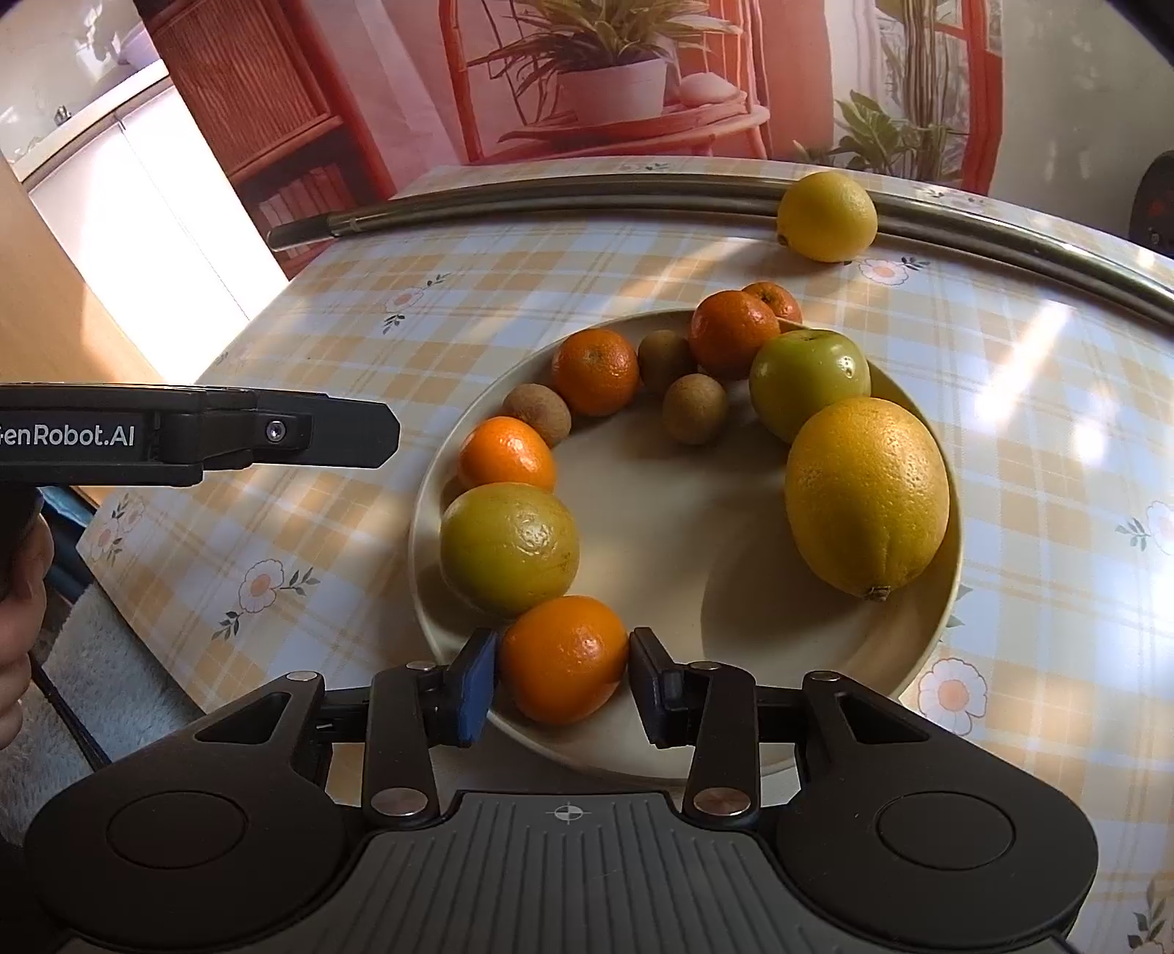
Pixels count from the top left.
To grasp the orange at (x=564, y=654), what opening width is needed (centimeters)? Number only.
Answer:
3.2
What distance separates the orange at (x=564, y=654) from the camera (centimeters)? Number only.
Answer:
12.4
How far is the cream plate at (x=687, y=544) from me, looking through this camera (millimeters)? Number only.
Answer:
190
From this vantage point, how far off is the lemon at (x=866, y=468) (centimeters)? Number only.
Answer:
13.4
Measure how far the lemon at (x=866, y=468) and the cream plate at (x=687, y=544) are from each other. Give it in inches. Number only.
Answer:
2.8
